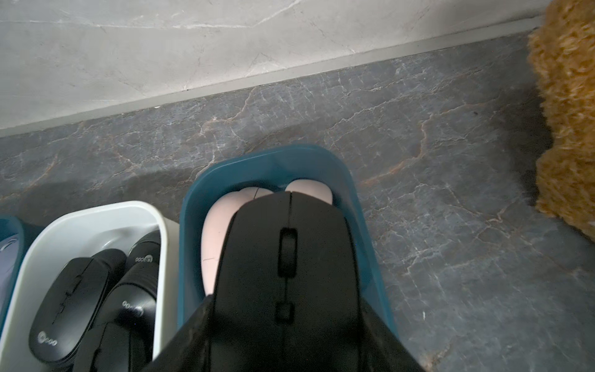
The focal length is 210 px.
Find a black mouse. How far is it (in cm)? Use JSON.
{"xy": [85, 281], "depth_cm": 20.6}
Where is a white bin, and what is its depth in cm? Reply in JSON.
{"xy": [96, 229], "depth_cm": 24.3}
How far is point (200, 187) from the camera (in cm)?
20.7
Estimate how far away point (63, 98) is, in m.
0.361
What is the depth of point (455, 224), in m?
0.218
